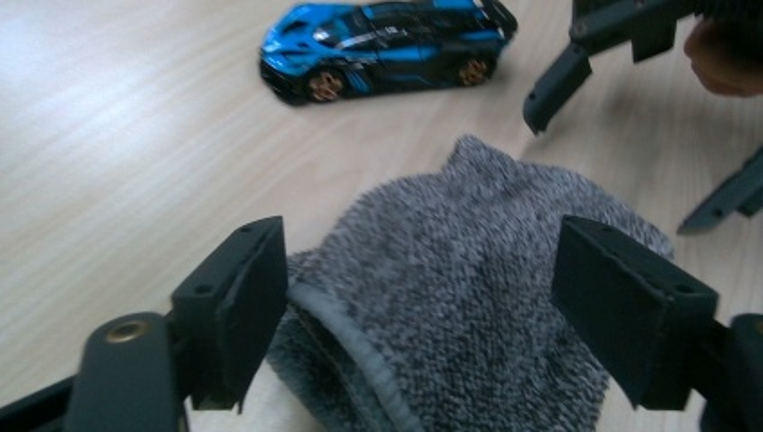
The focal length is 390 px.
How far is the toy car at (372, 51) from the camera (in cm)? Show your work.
True size ≈ 13.8 cm
Edges: (261, 55), (502, 47)
Size in the image = √((502 - 261)² + (55 - 47)²) = 241 px
Depth = focal length × true size / size in the image = 390 × 13.8 / 241 = 22.3 cm
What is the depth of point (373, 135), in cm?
20.9
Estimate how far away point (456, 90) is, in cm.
24.0
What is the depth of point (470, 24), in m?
0.231
